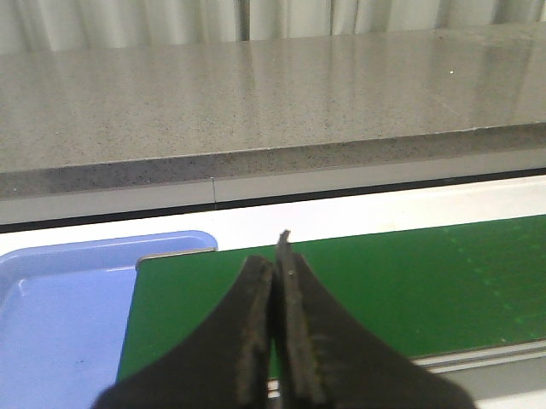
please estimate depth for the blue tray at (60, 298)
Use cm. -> I'd say 47.4 cm.
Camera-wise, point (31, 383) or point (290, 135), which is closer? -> Point (31, 383), by the look of it.
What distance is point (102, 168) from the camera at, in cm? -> 54.8 cm, roughly.
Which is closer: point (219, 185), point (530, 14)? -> Point (219, 185) sits closer.
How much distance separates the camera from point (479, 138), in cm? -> 59.8 cm.
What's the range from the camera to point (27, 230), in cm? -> Depth: 58.5 cm.
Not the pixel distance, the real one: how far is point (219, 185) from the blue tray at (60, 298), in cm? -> Somewhere around 23.8 cm.
